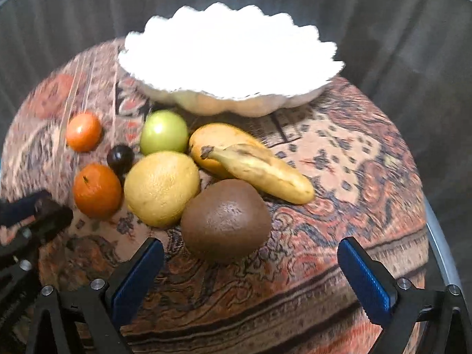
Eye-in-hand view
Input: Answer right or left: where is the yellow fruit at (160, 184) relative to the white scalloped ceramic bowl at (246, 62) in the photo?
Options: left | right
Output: left
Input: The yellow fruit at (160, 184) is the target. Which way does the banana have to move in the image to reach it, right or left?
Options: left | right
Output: left
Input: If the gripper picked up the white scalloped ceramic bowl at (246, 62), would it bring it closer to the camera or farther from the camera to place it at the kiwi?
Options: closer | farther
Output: closer
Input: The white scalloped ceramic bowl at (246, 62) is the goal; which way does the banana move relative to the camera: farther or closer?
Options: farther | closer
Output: farther
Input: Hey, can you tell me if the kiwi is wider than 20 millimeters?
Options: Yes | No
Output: Yes
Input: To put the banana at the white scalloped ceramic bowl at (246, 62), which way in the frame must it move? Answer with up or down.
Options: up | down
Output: up
